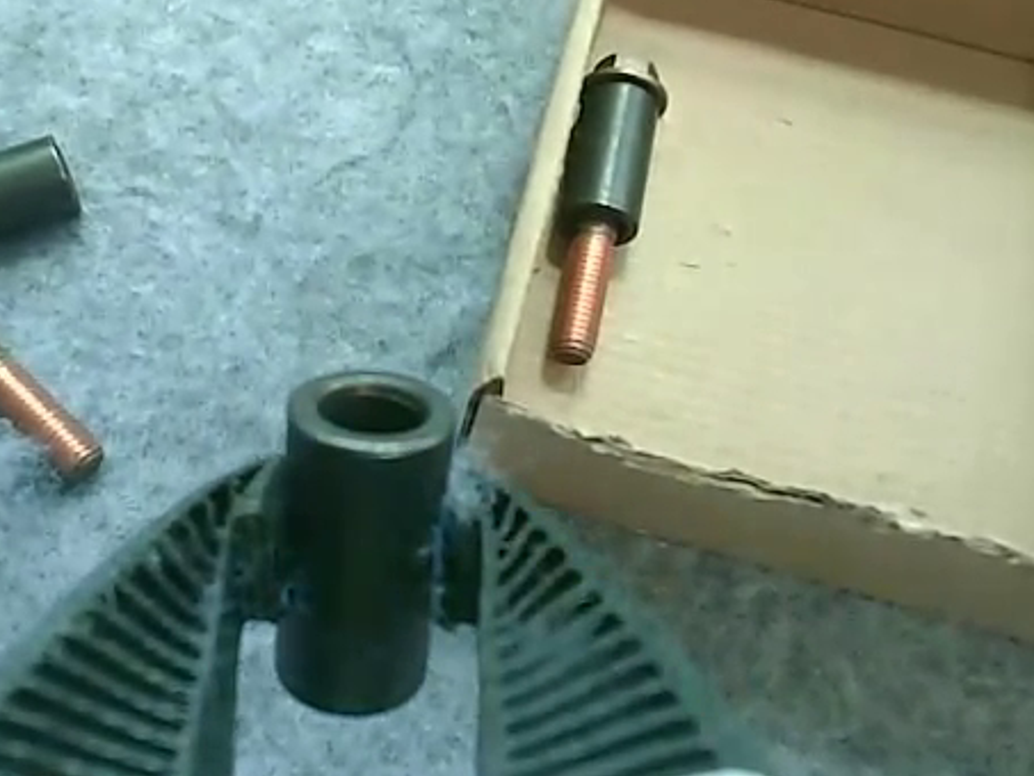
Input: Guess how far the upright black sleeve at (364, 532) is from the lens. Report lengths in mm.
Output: 114 mm
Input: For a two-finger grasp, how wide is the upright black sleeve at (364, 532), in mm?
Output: 19 mm
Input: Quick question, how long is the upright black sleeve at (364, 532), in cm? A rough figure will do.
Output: 4 cm
